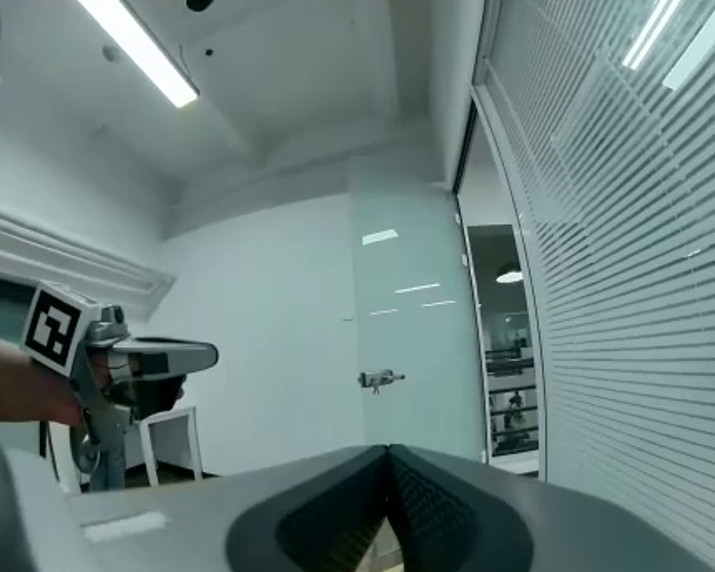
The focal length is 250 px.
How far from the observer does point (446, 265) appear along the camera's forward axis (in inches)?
64.84

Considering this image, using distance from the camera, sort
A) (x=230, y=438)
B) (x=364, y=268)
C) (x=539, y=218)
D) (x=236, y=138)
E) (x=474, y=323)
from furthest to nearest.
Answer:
(x=236, y=138) → (x=230, y=438) → (x=474, y=323) → (x=364, y=268) → (x=539, y=218)

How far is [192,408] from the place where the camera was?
6.495 feet

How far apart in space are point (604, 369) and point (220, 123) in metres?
2.90

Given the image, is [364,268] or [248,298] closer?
[364,268]

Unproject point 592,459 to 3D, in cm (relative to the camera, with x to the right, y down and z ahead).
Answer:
(58.5, 42.0, 37.0)

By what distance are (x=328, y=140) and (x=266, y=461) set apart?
117.91 inches

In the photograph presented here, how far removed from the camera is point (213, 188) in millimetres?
2644

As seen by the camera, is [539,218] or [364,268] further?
[364,268]

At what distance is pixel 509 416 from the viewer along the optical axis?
1639mm

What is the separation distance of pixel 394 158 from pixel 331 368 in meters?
1.88

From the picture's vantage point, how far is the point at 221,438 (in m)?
1.87

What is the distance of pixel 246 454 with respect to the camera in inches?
69.98

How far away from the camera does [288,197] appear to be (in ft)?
7.64

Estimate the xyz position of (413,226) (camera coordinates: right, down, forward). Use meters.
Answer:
(0.353, -0.388, 1.596)

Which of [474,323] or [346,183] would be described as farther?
[346,183]

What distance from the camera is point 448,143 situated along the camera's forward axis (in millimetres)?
1608

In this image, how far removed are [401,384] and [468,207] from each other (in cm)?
158.4

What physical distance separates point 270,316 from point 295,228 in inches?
30.92

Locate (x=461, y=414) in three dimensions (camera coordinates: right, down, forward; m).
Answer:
(0.655, 0.814, 1.370)

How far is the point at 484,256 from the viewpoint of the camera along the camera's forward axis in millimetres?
2209

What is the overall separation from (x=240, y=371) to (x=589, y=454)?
2.27 metres

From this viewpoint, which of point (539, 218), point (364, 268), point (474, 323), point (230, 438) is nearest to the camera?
point (539, 218)
